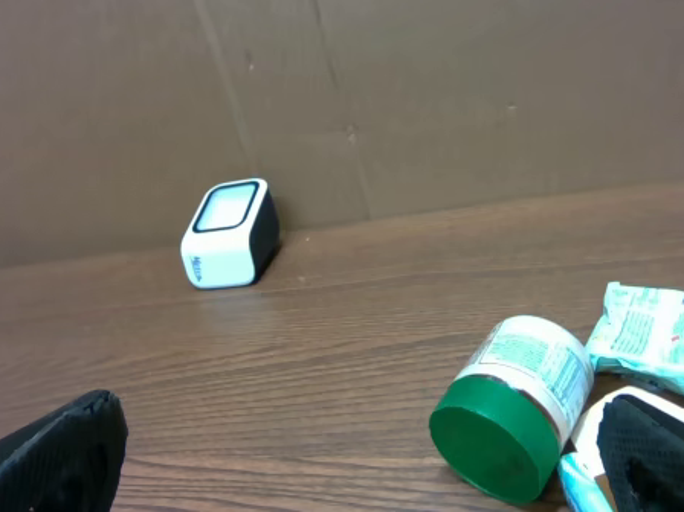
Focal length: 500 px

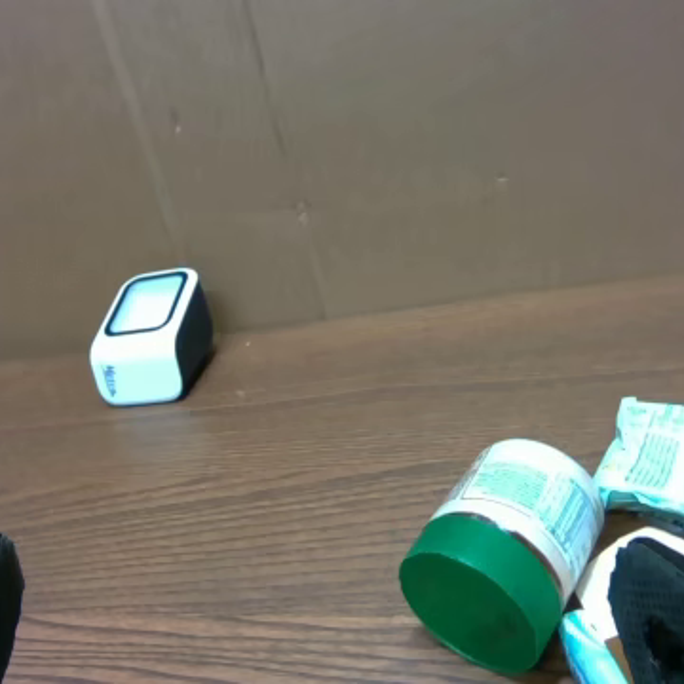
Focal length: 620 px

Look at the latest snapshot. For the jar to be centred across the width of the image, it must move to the left.
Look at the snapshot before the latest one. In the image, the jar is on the right.
